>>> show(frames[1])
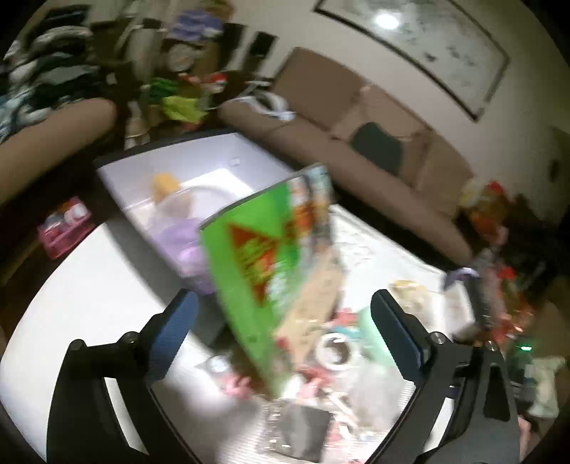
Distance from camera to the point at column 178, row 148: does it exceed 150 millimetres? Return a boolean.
True
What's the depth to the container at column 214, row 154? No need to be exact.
472 millimetres
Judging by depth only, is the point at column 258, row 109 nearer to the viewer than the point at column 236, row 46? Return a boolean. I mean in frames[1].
True
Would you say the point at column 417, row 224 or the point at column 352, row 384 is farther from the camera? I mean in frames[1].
The point at column 417, row 224
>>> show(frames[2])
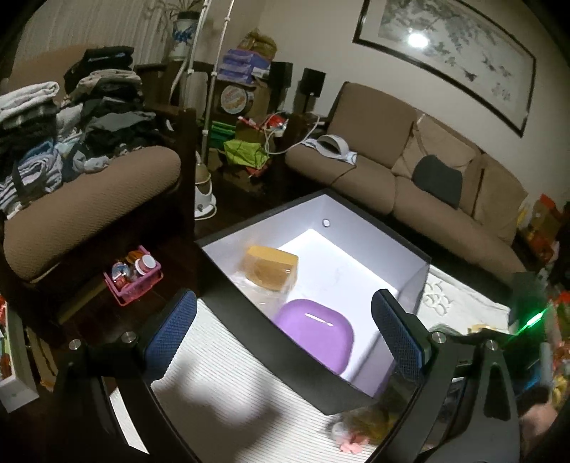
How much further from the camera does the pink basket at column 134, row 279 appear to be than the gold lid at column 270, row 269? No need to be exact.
269 millimetres
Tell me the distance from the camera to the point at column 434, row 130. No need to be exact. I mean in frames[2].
1133 millimetres
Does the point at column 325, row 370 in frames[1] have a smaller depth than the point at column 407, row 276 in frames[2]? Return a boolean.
True
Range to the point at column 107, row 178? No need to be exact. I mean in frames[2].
506 millimetres
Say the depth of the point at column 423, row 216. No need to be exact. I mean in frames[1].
1121 millimetres
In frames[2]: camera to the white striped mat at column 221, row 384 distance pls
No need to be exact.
234 millimetres
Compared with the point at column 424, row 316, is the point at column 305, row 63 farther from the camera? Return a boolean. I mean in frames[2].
True
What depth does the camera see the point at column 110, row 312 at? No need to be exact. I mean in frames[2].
578 millimetres
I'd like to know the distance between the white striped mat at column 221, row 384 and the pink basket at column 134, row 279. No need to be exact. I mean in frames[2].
609 millimetres
